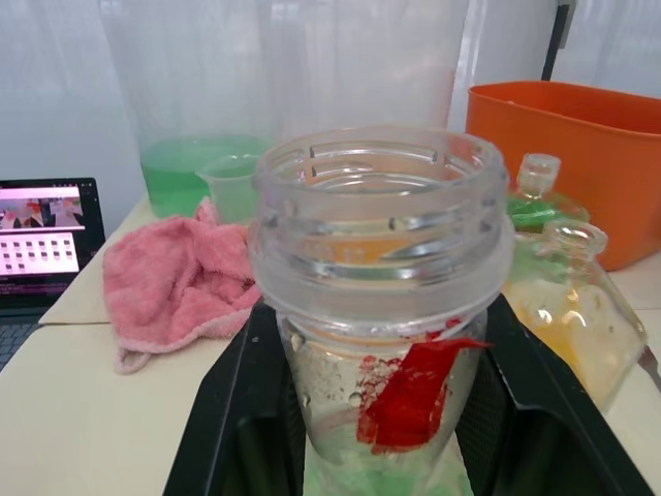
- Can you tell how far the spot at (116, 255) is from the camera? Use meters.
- approx. 0.38 meters
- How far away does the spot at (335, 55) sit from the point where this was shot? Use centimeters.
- approx. 30 centimeters
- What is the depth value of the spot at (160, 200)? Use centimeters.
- approx. 49 centimeters
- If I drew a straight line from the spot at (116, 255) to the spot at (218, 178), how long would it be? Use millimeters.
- approx. 120 millimeters
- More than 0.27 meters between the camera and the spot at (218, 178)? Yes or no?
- yes
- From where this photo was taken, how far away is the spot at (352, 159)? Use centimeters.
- approx. 8 centimeters
